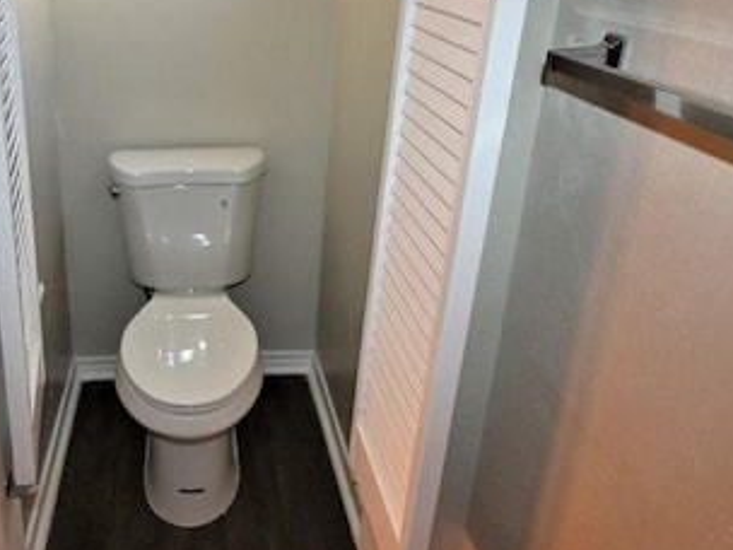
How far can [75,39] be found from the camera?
1.86 m

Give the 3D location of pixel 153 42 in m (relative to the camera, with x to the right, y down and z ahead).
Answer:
(-0.61, -0.66, 1.92)

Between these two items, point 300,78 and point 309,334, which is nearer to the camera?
point 300,78

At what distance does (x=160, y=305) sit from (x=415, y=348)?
1.17m

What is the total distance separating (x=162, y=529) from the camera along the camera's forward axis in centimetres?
187

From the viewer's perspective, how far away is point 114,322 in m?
2.29

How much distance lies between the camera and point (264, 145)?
2.14 metres

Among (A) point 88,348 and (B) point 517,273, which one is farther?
(A) point 88,348

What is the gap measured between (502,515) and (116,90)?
4.95ft

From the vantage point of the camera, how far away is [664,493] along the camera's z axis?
0.80 meters

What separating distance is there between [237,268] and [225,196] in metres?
0.24

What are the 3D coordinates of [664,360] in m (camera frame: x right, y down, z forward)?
(0.28, 0.08, 0.78)

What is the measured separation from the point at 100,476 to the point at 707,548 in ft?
5.48

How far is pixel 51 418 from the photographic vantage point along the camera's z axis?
1.90m

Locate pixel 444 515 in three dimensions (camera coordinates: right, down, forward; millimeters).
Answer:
(110, 372, 1206)

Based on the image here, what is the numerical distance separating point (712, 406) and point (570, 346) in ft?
0.71

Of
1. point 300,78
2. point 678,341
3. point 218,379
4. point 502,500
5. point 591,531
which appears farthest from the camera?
point 300,78

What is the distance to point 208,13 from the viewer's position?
1.92 metres

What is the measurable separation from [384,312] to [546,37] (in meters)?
0.48

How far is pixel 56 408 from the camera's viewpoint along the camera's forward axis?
197 centimetres

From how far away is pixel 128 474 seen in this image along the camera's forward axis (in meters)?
2.02

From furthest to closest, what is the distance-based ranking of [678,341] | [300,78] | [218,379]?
[300,78], [218,379], [678,341]

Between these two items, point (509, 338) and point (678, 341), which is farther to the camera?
point (509, 338)
